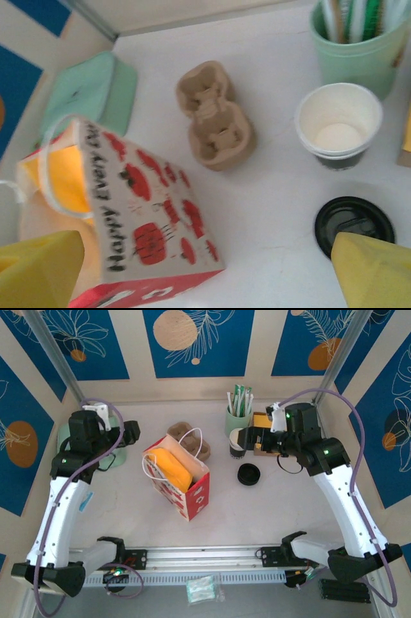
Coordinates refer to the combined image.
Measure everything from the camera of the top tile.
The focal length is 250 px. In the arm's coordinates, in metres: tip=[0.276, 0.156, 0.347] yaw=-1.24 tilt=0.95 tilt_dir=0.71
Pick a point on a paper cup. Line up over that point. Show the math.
Paper cup: at (338, 131)
Going straight down, the gripper lands at: (311, 255)
Offset right in the picture ~ 0.066 m
Offset up in the picture ~ 0.165 m
Picture right, in the arm's axes = (cos(yaw), sin(yaw)) = (cos(-1.24), sin(-1.24)) = (0.325, -0.946)
Picture up, in the arm's axes = (-sin(yaw), cos(yaw)) = (0.946, 0.325)
Move = offset right * picture right + offset up * picture up = 0.066 * (0.325, -0.946) + 0.165 * (0.946, 0.325) = (0.178, -0.009) m
Target = tip + move = (0.276, 0.156) + (0.178, -0.009) = (0.454, 0.147) m
Length of the move = sqrt(0.178**2 + (-0.009)**2) = 0.178 m
Already lined up (within 0.02 m)? 0.178 >= 0.02, so no
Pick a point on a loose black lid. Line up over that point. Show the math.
Loose black lid: at (353, 223)
Going straight down, the gripper lands at: (311, 255)
Offset right in the picture ~ 0.061 m
Offset up in the picture ~ 0.038 m
Picture right, in the arm's axes = (cos(yaw), sin(yaw)) = (cos(-1.24), sin(-1.24)) = (0.325, -0.946)
Picture up, in the arm's axes = (-sin(yaw), cos(yaw)) = (0.946, 0.325)
Move = offset right * picture right + offset up * picture up = 0.061 * (0.325, -0.946) + 0.038 * (0.946, 0.325) = (0.056, -0.045) m
Target = tip + move = (0.276, 0.156) + (0.056, -0.045) = (0.332, 0.111) m
Length of the move = sqrt(0.056**2 + (-0.045)**2) = 0.072 m
Already lined up (within 0.02 m)? 0.072 >= 0.02, so no
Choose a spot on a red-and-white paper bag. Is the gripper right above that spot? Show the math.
Red-and-white paper bag: at (148, 218)
Going straight down, the gripper lands at: (311, 255)
Offset right in the picture ~ -0.160 m
Offset up in the picture ~ 0.040 m
Picture right, in the arm's axes = (cos(yaw), sin(yaw)) = (cos(-1.24), sin(-1.24)) = (0.325, -0.946)
Picture up, in the arm's axes = (-sin(yaw), cos(yaw)) = (0.946, 0.325)
Move = offset right * picture right + offset up * picture up = -0.160 * (0.325, -0.946) + 0.040 * (0.946, 0.325) = (-0.014, 0.164) m
Target = tip + move = (0.276, 0.156) + (-0.014, 0.164) = (0.262, 0.320) m
Length of the move = sqrt((-0.014)**2 + 0.164**2) = 0.165 m
Lined up (within 0.02 m)? 0.165 >= 0.02, so no
